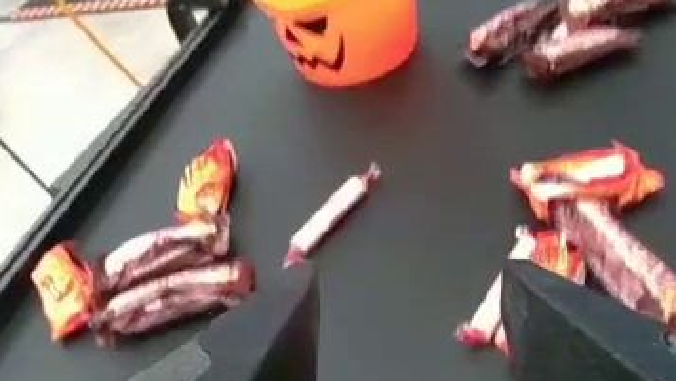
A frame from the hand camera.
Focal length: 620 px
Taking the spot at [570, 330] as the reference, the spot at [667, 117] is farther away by 0.317 m.
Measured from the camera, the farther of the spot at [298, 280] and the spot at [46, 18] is the spot at [46, 18].
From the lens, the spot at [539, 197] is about 0.346 m away.
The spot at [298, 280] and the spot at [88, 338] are 0.339 m apart.
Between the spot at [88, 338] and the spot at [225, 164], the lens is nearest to the spot at [88, 338].
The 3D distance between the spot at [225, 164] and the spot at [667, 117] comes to 0.304 m.
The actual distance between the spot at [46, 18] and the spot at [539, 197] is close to 3.584 m.
